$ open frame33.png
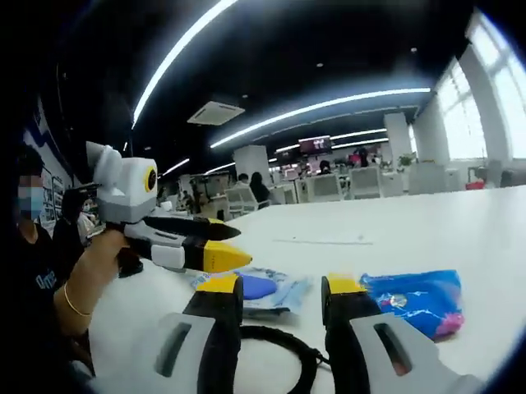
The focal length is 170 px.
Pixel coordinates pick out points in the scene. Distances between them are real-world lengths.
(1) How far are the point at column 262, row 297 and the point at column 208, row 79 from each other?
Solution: around 3.05 metres
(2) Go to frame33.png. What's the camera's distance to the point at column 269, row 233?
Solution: around 0.61 metres
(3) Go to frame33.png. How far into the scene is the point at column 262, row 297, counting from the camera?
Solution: around 0.24 metres
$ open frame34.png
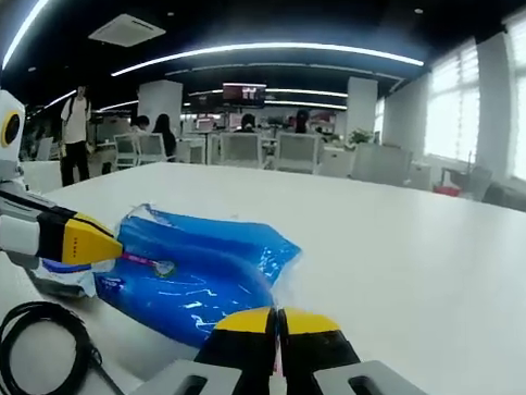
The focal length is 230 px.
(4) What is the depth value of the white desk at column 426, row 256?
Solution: around 0.31 metres
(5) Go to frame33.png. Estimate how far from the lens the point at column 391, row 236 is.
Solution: around 0.38 metres
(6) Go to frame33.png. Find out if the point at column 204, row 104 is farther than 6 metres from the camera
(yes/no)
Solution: no
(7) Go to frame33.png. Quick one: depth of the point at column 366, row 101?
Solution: around 3.89 metres
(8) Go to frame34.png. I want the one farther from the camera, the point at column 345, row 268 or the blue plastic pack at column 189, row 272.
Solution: the point at column 345, row 268
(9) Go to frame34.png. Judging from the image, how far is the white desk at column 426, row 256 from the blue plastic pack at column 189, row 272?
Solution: around 0.37 metres
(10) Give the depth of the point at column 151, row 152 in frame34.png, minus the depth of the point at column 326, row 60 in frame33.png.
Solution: 0.69 metres
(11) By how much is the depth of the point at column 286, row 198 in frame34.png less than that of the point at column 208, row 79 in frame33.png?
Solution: 1.54 metres
